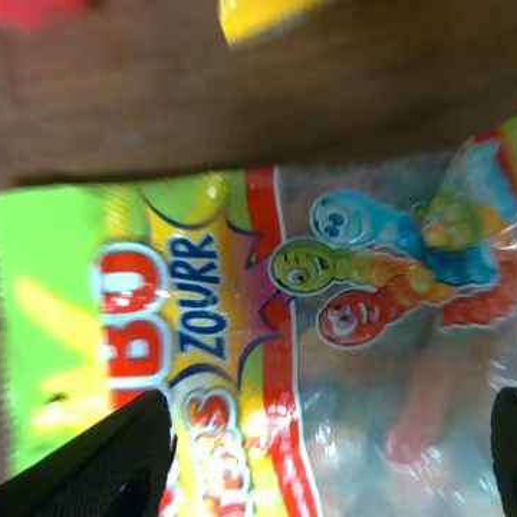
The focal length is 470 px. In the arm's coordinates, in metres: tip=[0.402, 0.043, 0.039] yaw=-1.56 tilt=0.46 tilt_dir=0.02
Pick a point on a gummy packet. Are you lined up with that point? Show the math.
Gummy packet: pixel (326, 300)
Spot straight below the gripper: (324, 389)
Gap right in the picture ≈ 0.000 m
Gap up in the picture ≈ 0.024 m
Picture right, in the arm's axes = (cos(yaw), sin(yaw)) = (cos(-1.56), sin(-1.56)) = (0.011, -1.000)
Picture up, in the arm's axes = (-sin(yaw), cos(yaw)) = (1.000, 0.011)
Move = gap right × picture right + gap up × picture up = 0.000 × (0.011, -1.000) + 0.024 × (1.000, 0.011) = (0.024, 0.000) m
New position = tip + move = (0.402, 0.043) + (0.024, 0.000) = (0.426, 0.043) m
Length of the move = √(0.024² + 0.000²) = 0.024 m
Lined up (within 0.02 m)? 0.024 ≥ 0.02, so no
